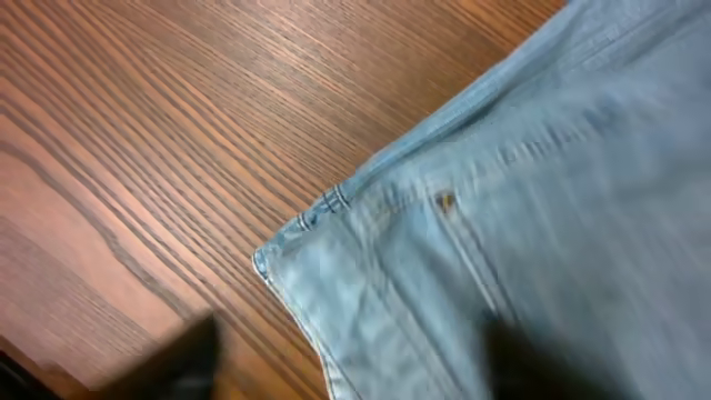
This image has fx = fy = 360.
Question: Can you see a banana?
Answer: Nope

Question: What's the camera's distance to the surface at (533,235)? I need it in millimetres. No need to be exact.
Answer: 200 mm

